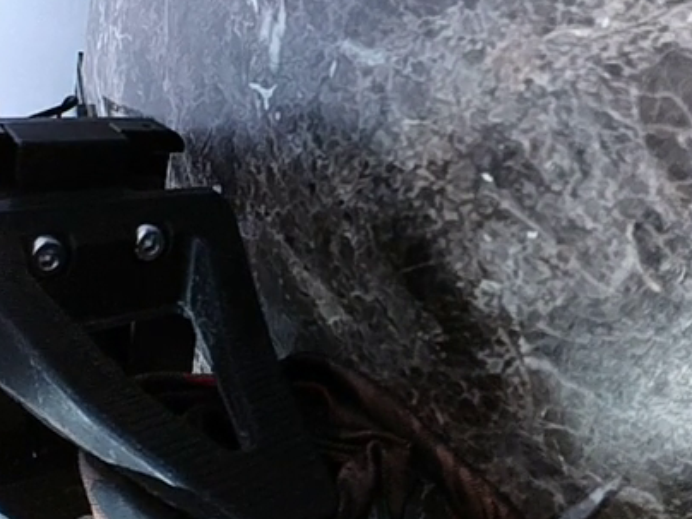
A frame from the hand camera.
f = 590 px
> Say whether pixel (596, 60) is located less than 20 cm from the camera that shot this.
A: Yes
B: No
A
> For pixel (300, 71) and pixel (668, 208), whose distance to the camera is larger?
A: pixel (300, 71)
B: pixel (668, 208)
A
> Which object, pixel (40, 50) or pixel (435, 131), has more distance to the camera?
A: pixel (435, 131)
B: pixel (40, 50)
B
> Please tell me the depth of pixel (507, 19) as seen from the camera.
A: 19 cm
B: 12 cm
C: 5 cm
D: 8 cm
D
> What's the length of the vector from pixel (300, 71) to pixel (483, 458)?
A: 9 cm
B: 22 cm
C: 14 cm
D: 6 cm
A
